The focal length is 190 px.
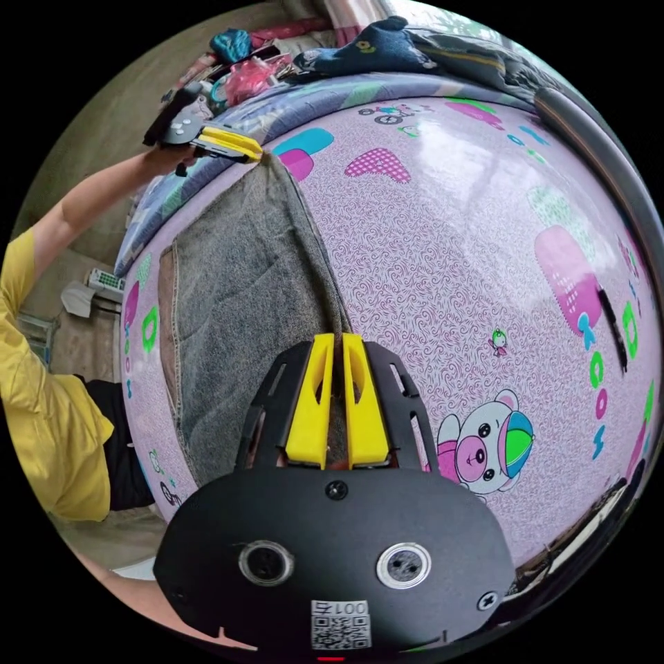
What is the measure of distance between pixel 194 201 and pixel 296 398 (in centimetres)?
47.9

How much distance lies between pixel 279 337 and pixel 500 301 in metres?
0.192

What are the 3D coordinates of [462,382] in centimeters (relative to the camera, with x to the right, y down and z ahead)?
(9.5, 3.3, 12.4)

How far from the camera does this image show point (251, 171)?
23.8 centimetres

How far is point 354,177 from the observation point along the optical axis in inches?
7.21

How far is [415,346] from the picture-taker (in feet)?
0.455

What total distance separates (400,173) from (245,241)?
0.196m

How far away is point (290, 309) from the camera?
16.7 cm

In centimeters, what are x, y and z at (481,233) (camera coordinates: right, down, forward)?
(13.8, -9.8, 13.5)

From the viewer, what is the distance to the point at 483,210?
13.6cm

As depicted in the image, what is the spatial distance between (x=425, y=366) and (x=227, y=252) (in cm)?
24.6

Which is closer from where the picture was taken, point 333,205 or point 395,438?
point 395,438

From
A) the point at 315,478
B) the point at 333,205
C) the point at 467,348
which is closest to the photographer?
the point at 315,478

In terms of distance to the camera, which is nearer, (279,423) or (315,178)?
(279,423)

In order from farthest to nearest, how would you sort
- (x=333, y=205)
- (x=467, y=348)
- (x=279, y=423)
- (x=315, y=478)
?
(x=333, y=205)
(x=467, y=348)
(x=279, y=423)
(x=315, y=478)

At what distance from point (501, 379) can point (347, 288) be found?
5.77 inches

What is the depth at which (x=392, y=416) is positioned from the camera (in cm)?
7.0

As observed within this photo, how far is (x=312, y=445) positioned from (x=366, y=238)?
6.64 inches

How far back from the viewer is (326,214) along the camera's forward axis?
182mm

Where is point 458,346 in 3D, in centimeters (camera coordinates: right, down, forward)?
(9.4, 0.6, 12.9)

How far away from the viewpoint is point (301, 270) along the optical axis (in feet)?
0.563

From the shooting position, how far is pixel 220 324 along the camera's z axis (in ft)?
0.614
